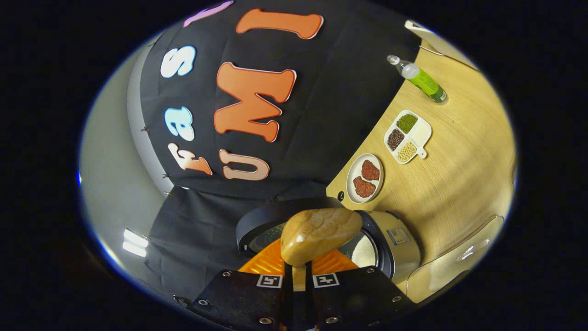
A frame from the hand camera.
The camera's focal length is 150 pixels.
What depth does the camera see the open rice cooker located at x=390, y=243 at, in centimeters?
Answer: 17.4 cm
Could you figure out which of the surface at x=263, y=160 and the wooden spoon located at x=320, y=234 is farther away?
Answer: The surface at x=263, y=160
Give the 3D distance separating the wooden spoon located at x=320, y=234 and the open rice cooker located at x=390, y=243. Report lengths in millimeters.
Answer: 197 mm
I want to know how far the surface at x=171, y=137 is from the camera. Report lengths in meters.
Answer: 0.595 m
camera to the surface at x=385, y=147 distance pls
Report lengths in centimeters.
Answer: 45.3 cm
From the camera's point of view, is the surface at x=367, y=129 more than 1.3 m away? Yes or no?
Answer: No
